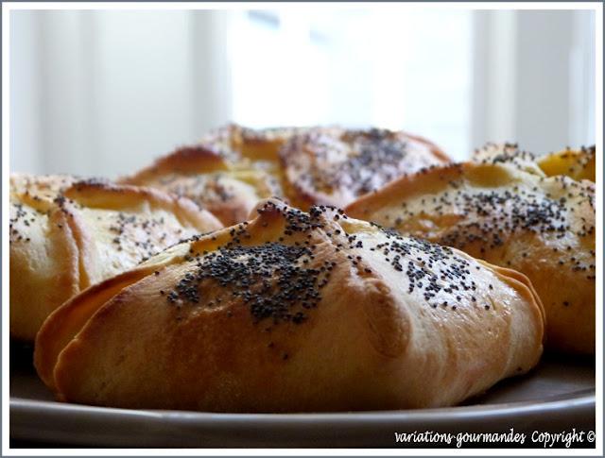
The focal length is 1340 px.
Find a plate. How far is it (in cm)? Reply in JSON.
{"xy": [341, 430], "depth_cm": 26.8}
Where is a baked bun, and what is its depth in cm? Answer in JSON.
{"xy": [292, 324], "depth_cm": 29.4}
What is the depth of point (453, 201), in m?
0.383
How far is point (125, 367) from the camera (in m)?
0.302
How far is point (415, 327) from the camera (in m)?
0.291
